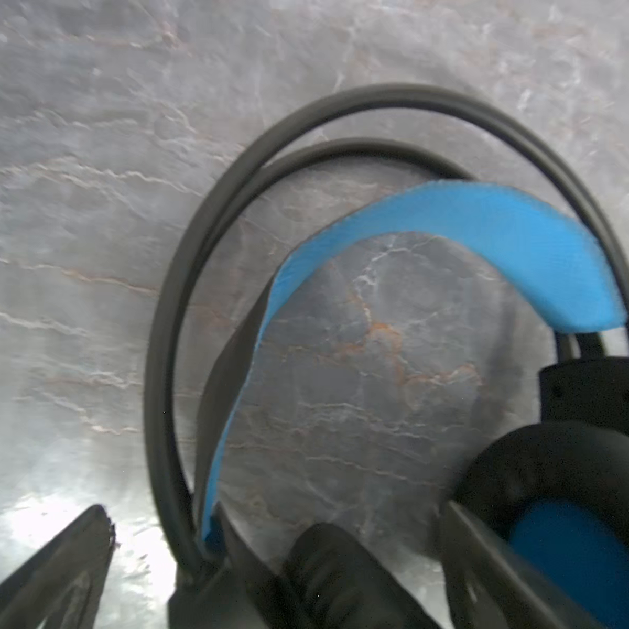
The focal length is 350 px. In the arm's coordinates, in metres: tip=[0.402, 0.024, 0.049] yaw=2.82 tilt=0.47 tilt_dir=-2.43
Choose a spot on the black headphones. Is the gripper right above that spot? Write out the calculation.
Black headphones: at (616, 409)
Where the gripper would land: (243, 451)
Offset right in the image: about 0.127 m
Offset up in the image: about 0.019 m
Image right, in the arm's axes = (cos(yaw), sin(yaw)) = (cos(2.82), sin(2.82)) = (-0.949, 0.316)
Image up, in the arm's axes = (-sin(yaw), cos(yaw)) = (-0.316, -0.949)
Move = offset right * image right + offset up * image up = 0.127 * (-0.949, 0.316) + 0.019 * (-0.316, -0.949) = (-0.127, 0.022) m
New position = tip + move = (0.402, 0.024) + (-0.127, 0.022) = (0.275, 0.046) m
Length of the move = sqrt((-0.127)^2 + 0.022^2) = 0.129 m
Lined up (within 0.02 m)? 0.129 >= 0.02, so no
